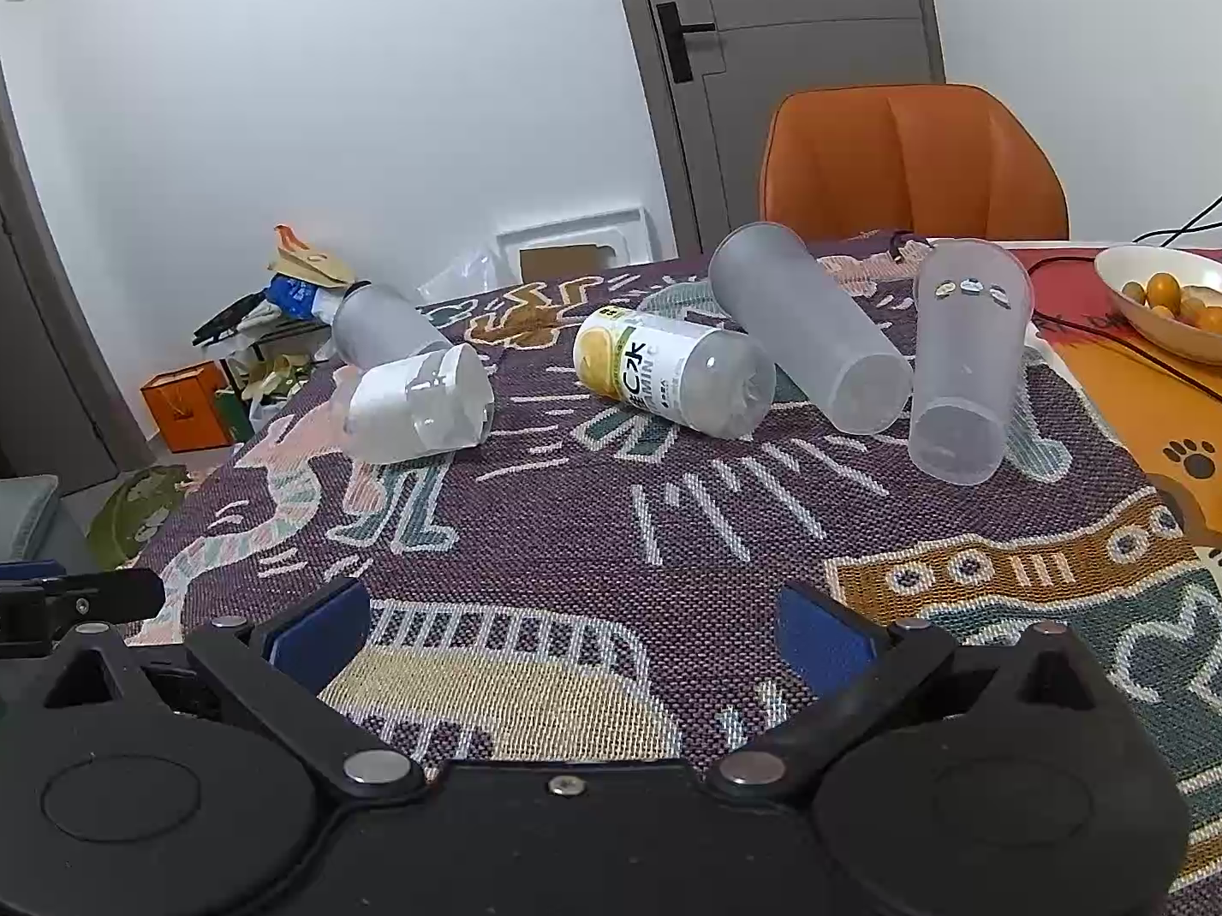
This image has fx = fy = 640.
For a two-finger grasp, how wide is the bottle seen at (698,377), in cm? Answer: 5.6 centimetres.
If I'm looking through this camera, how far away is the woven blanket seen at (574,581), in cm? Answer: 30.4 centimetres.
